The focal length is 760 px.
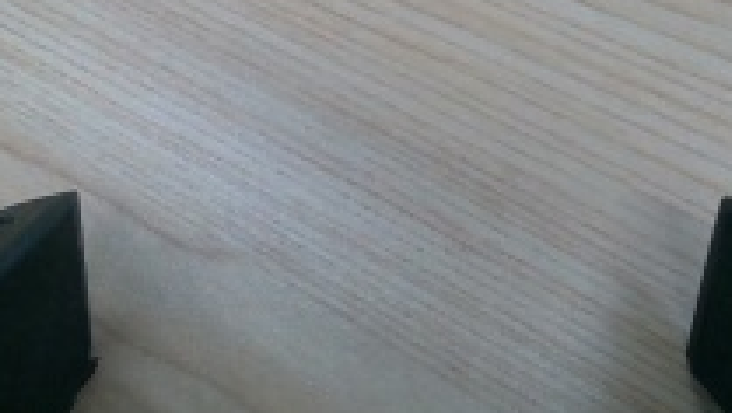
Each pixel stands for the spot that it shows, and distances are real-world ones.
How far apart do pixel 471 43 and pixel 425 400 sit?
5.9 centimetres

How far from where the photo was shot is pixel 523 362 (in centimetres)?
10.1

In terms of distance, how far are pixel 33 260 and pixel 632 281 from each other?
3.07 inches

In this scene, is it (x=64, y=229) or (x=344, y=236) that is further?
(x=344, y=236)

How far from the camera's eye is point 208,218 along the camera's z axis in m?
0.109

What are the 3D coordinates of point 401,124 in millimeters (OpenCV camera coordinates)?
(5, -13, 118)

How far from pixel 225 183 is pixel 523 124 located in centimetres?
4.6

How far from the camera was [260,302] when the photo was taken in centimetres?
10.3

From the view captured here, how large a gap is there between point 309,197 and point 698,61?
0.068 metres

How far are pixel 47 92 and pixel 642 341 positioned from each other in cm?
9.5

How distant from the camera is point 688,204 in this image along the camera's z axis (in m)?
0.114

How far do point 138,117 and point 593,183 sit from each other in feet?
0.228

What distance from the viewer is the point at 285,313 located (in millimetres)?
102

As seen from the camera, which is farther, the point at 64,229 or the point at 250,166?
the point at 250,166

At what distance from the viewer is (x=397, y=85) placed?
4.77 inches

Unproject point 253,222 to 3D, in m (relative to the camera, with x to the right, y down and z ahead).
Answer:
(-0.016, 0.002, 0.109)

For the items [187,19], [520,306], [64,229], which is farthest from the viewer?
[187,19]

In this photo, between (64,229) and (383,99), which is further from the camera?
(383,99)

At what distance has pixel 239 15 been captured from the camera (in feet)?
0.414

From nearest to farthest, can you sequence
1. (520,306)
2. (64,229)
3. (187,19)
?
(64,229) < (520,306) < (187,19)

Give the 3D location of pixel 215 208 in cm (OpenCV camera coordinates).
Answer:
(-2.2, 0.0, 10.9)

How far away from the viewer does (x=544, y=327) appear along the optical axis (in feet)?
0.341

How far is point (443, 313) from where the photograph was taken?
0.341ft
